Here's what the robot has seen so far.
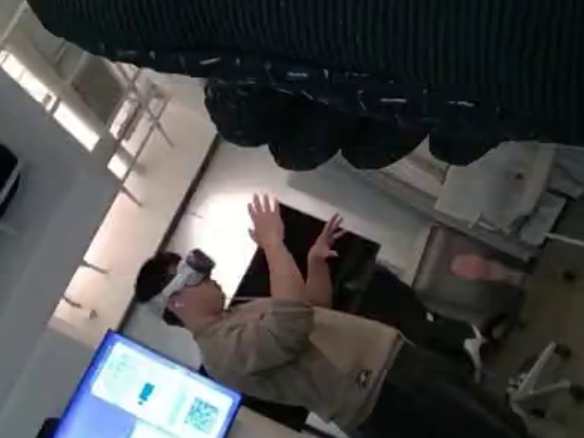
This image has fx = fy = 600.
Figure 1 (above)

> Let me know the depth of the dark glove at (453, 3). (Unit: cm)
7 centimeters
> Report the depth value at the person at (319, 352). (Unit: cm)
137 centimeters
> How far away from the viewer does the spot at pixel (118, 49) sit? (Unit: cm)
9 centimeters
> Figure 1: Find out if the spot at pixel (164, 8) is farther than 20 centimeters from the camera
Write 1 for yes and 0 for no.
0
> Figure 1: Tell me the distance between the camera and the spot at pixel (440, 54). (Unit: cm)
7 centimeters
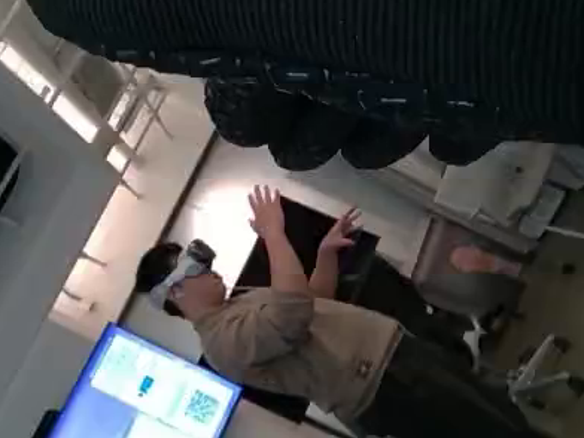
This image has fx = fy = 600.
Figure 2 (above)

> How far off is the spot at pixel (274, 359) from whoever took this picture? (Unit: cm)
140 centimeters
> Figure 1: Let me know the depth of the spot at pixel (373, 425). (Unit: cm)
138 centimeters
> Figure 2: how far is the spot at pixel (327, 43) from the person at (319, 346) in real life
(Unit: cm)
135 centimeters
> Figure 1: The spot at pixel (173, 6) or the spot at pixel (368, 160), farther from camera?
the spot at pixel (368, 160)
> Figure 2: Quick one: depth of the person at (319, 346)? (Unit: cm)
140 centimeters
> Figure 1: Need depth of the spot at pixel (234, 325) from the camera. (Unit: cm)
139 centimeters
